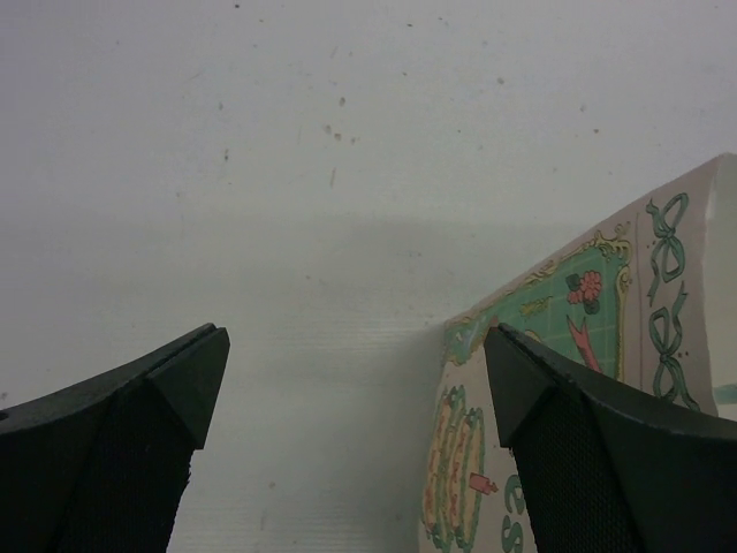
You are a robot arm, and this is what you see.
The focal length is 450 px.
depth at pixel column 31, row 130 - 14.2in
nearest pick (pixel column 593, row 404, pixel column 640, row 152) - pixel column 593, row 404
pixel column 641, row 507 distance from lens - 2.7in
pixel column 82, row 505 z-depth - 3.0in
